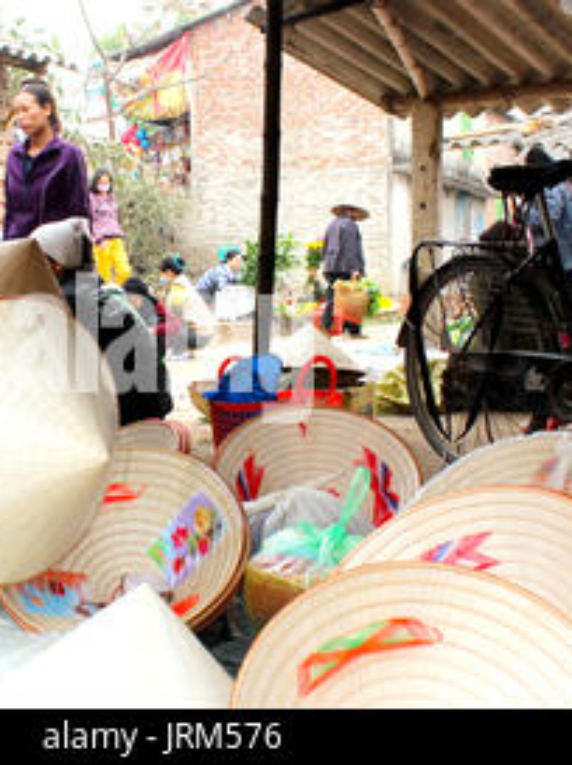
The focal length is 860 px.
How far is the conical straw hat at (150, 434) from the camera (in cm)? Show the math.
Edges: (118, 433), (190, 438)
True size ~ 21.2 cm
Apparent size = sqrt((190 - 118)**2 + (438 - 433)**2) = 72 px
Depth = focal length * true size / apparent size = 860 * 21.2 / 72 = 253.2 cm
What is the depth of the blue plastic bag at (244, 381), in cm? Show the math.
Edges: (206, 393), (280, 386)
True size ~ 27.3 cm
Apparent size = sqrt((280 - 206)**2 + (393 - 386)**2) = 74 px
Depth = focal length * true size / apparent size = 860 * 27.3 / 74 = 317.3 cm
